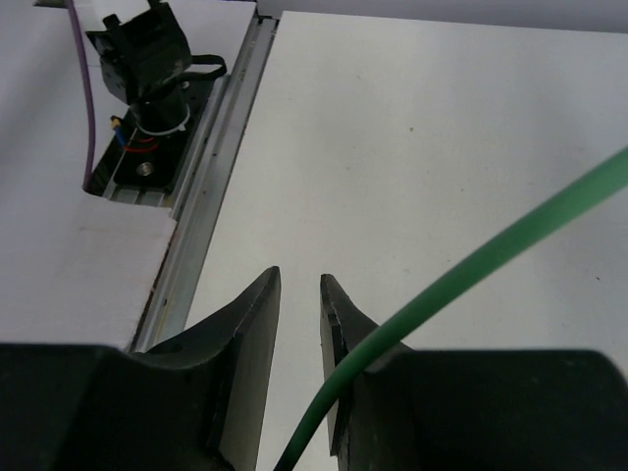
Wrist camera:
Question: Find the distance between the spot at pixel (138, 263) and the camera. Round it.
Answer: Around 15 in

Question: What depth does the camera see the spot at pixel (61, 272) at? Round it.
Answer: Around 15 in

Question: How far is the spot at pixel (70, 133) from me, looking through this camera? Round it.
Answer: Around 19 in

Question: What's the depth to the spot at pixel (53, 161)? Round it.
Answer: Around 18 in

